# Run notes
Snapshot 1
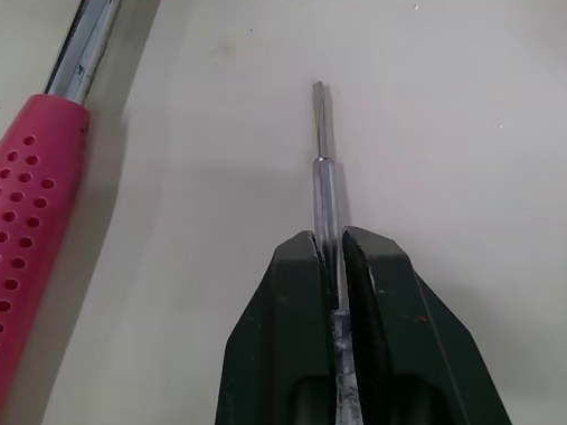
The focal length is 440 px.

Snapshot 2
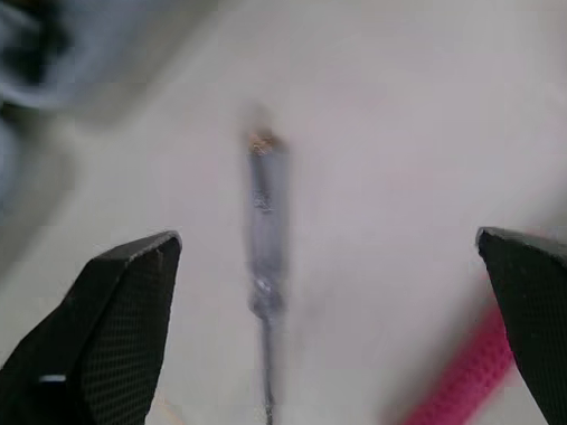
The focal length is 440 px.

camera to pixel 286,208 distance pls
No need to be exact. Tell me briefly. From the viewpoint of this photo, pixel 286,208 is 18cm away.
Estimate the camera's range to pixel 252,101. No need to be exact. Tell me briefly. Pixel 252,101 is at a depth of 17cm.
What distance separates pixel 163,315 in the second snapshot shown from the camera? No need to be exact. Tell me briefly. The range from the camera to pixel 163,315 in the second snapshot shown is 9cm.
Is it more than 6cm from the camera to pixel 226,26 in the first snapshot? Yes.
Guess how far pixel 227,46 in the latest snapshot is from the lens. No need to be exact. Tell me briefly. In camera coordinates, pixel 227,46 in the latest snapshot has a depth of 17cm.
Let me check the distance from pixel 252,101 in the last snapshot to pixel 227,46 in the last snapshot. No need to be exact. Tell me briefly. Straight-line distance, pixel 252,101 in the last snapshot to pixel 227,46 in the last snapshot: 2cm.
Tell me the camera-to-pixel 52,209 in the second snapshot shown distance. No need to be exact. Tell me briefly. Looking through the camera, pixel 52,209 in the second snapshot shown is about 17cm away.
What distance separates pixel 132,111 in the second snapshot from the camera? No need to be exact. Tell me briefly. Pixel 132,111 in the second snapshot is at a depth of 17cm.
